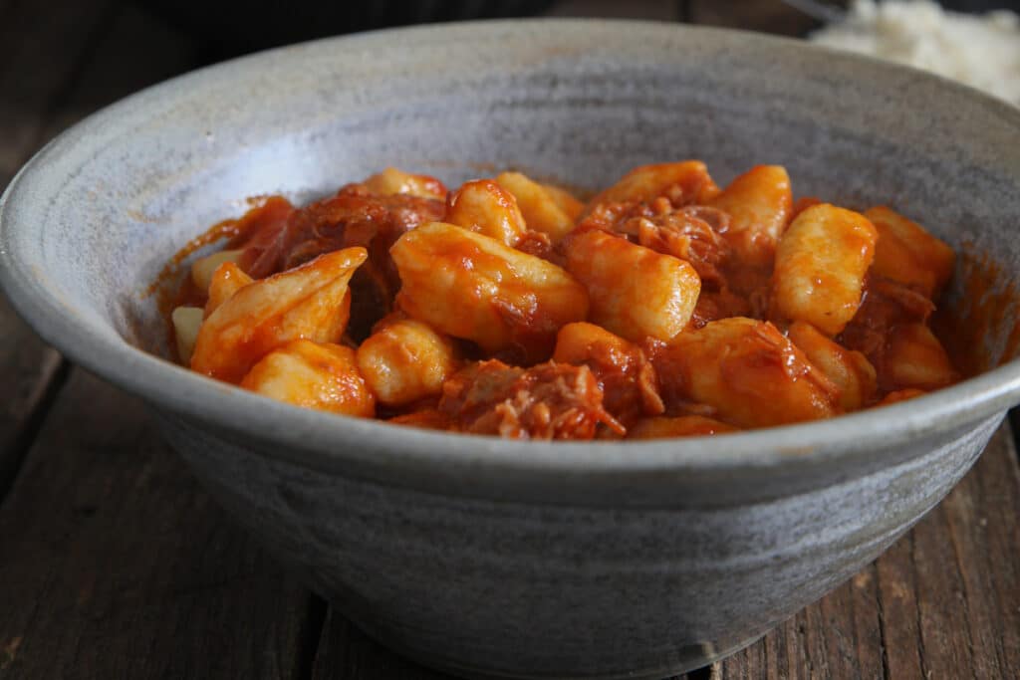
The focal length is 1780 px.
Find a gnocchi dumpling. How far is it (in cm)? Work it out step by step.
Pixel: (485, 290)
Opposite edges: (389, 251), (580, 321)
Size in the image = √((580 − 389)² + (321 − 251)²) = 203 px
Actual size ≈ 3.8 cm
Depth = focal length × actual size / size in the image = 1780 × 3.8 / 203 = 33.3 cm
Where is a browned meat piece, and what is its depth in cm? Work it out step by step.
Pixel: (527, 400)
Opposite edges: (443, 394), (624, 429)
Size in the image = √((624 − 443)² + (429 − 394)²) = 184 px
Actual size ≈ 3.2 cm
Depth = focal length × actual size / size in the image = 1780 × 3.2 / 184 = 31.0 cm
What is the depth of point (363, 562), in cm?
30.5
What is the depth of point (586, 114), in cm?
43.7
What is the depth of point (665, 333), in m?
0.33
